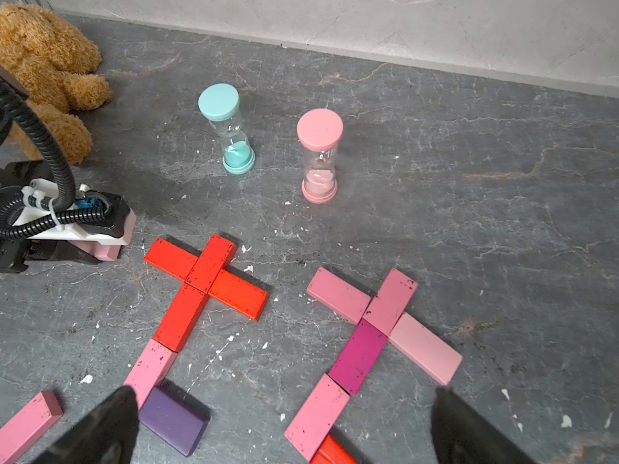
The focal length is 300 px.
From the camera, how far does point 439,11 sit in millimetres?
422

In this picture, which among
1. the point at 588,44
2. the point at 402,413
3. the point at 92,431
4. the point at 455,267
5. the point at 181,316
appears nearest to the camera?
the point at 92,431

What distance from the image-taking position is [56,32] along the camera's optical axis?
17.14 inches

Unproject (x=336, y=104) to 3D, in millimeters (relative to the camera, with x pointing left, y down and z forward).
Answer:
(-36, -170, 429)

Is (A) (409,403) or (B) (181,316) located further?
(B) (181,316)

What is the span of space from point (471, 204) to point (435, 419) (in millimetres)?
308

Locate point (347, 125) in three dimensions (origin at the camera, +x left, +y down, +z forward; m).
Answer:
(-0.050, -0.136, 0.413)

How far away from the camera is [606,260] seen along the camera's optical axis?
324 millimetres

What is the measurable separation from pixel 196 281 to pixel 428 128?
34.2 centimetres

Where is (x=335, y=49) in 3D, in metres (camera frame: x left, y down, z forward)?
(-0.039, -0.275, 0.483)

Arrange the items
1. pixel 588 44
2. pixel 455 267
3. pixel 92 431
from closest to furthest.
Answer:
pixel 92 431
pixel 455 267
pixel 588 44

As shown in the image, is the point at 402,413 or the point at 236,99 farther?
the point at 236,99

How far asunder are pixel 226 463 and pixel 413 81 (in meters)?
0.49

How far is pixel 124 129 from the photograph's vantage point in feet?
1.41

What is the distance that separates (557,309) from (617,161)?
198 mm

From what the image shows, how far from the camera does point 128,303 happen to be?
1.053ft

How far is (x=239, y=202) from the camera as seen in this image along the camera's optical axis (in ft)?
1.21

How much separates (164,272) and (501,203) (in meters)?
0.39

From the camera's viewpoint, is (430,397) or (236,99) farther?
(236,99)

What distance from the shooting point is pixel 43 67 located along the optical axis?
41.7cm

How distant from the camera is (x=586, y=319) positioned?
0.991 feet

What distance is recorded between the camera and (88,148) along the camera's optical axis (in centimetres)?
37.8

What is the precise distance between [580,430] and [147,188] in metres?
0.51
